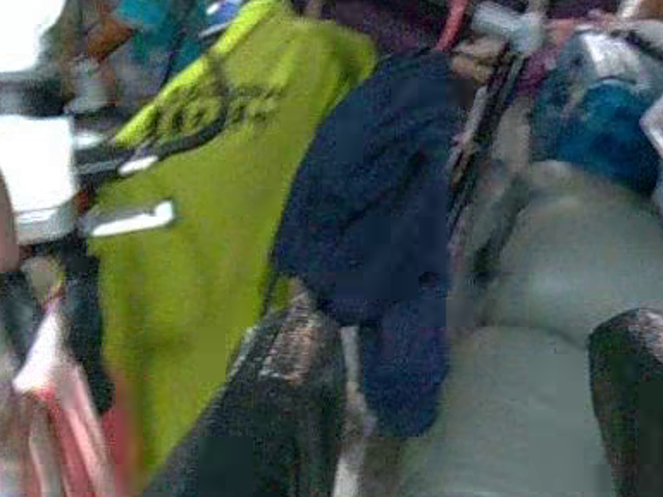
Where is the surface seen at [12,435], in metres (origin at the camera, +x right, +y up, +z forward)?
(-0.113, -0.068, 0.261)

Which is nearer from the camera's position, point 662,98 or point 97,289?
point 97,289

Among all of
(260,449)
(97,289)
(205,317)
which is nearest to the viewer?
(260,449)

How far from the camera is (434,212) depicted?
0.55 m

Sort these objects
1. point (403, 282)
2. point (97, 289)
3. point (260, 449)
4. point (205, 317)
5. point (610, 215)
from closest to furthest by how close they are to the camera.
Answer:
point (260, 449) < point (97, 289) < point (403, 282) < point (205, 317) < point (610, 215)

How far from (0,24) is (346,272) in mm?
336

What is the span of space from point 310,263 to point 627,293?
1.504 ft

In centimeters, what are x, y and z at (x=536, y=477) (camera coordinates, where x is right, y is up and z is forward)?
(21.4, -24.0, 69.1)

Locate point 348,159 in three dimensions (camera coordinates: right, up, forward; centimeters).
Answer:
(1.6, 7.3, 58.5)

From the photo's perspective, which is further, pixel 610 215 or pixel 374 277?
pixel 610 215

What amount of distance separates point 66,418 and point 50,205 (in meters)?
0.10

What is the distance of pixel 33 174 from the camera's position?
1.122 feet

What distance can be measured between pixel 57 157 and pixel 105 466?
0.15 m

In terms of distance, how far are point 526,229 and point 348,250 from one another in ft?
1.34

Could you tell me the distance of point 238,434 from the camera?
0.217 ft

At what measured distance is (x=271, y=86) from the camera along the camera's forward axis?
0.69 meters

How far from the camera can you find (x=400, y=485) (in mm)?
707

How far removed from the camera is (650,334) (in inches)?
3.30

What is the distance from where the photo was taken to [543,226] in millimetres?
925

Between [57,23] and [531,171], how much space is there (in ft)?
2.78

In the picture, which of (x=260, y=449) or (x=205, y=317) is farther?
(x=205, y=317)

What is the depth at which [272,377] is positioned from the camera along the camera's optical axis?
75 mm

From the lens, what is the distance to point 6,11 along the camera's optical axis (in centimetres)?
34.3
